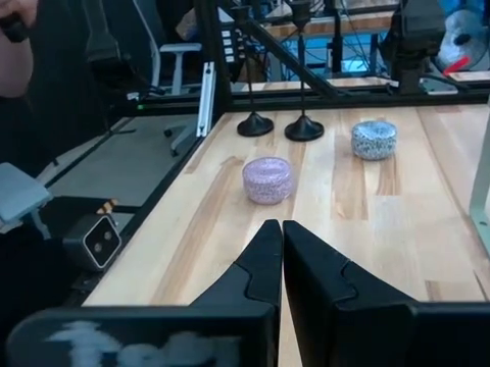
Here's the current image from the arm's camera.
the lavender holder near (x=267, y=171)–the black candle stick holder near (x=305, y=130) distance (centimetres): 17.7
